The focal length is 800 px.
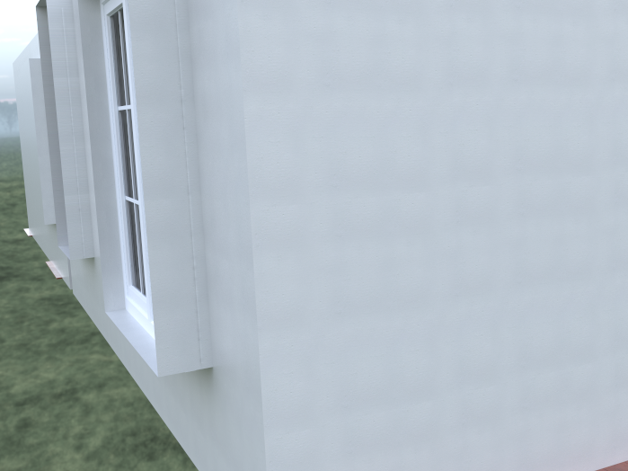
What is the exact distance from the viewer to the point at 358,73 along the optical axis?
10.6 feet

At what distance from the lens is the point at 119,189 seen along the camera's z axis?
5036 millimetres

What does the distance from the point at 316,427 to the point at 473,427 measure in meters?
0.80

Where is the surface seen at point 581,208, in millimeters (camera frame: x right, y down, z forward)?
(1295, -132, 3778)

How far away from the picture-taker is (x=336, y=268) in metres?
3.29

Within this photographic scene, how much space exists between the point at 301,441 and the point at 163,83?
1.69 meters

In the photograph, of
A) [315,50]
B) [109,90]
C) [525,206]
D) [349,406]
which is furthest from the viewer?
[109,90]

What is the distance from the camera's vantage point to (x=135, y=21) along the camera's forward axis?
3.53m

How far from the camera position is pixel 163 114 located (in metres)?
3.63

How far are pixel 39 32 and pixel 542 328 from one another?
594 cm

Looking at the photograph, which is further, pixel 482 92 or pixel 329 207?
pixel 482 92

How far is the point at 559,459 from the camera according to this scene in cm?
390

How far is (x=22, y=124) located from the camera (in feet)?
45.2

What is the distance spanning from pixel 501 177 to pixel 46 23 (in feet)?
18.6

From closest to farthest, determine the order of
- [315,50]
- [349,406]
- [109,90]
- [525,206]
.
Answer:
[315,50] → [349,406] → [525,206] → [109,90]

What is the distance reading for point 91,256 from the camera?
7.25 m

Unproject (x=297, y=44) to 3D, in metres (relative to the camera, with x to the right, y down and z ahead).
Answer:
(-0.06, -0.75, 3.11)

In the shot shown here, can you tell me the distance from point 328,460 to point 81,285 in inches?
220

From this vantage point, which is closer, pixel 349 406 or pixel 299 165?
pixel 299 165

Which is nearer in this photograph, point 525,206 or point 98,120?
point 525,206

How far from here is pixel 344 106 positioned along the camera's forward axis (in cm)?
322

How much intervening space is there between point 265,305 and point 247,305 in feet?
0.38

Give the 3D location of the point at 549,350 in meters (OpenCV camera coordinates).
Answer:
(1.14, 0.55, 3.80)
